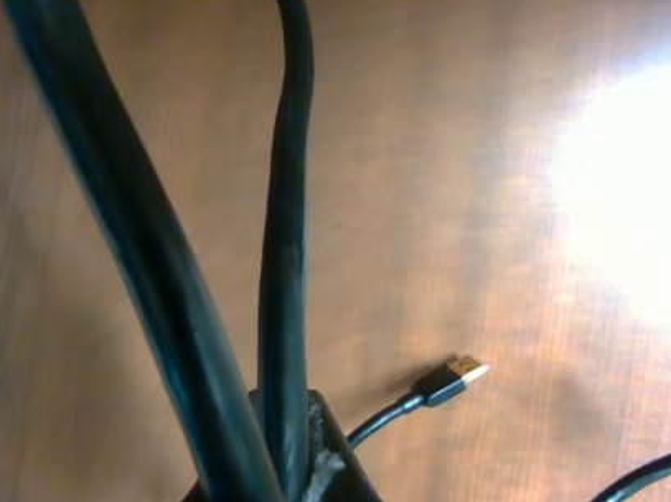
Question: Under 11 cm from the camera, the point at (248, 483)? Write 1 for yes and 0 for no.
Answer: 1

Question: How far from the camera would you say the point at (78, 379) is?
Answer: From where the picture was taken, the point at (78, 379) is about 28.7 cm away.

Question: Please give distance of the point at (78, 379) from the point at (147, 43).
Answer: The estimated distance from the point at (147, 43) to the point at (78, 379) is 18.9 cm.

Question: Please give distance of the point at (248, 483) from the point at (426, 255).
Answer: Taking depth into account, the point at (248, 483) and the point at (426, 255) are 20.7 cm apart.

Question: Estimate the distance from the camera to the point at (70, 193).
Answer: The camera sees the point at (70, 193) at a depth of 28.5 cm.

